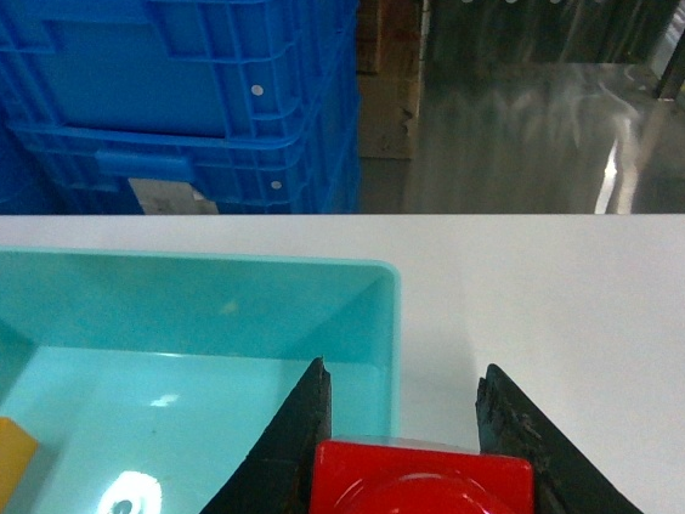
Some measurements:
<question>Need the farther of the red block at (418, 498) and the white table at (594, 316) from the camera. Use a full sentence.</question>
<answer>Of the red block at (418, 498) and the white table at (594, 316), the more remote from the camera is the white table.</answer>
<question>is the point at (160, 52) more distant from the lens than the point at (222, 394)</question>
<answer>yes</answer>
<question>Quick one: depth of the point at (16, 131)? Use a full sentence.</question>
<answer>From the viewpoint of this photo, the point at (16, 131) is 0.525 metres away.</answer>
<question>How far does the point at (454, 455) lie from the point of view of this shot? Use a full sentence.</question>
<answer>Looking through the camera, the point at (454, 455) is about 0.072 metres away.</answer>
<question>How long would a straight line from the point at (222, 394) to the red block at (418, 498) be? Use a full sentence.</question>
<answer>distance from the point at (222, 394) to the red block at (418, 498) is roughly 0.299 metres</answer>
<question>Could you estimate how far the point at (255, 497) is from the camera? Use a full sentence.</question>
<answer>The distance from the camera to the point at (255, 497) is 0.064 metres.</answer>
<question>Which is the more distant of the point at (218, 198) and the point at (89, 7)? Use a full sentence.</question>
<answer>For the point at (218, 198) versus the point at (89, 7), the deeper object is the point at (218, 198).</answer>
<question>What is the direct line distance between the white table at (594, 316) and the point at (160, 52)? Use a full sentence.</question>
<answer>A straight line from the white table at (594, 316) to the point at (160, 52) would be 0.426 metres long.</answer>
